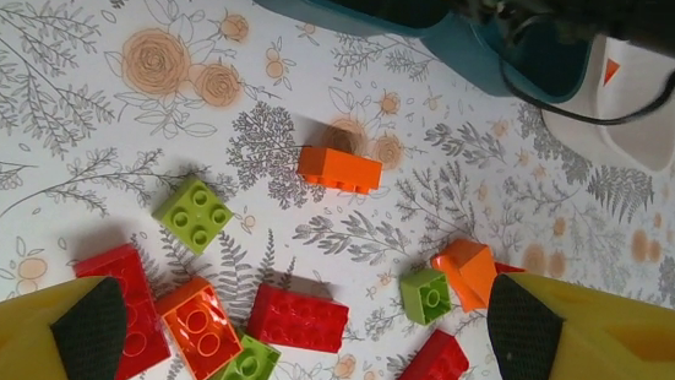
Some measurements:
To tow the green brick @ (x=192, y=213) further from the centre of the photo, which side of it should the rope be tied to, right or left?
left

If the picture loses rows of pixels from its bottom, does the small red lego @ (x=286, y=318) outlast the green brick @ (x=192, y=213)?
no

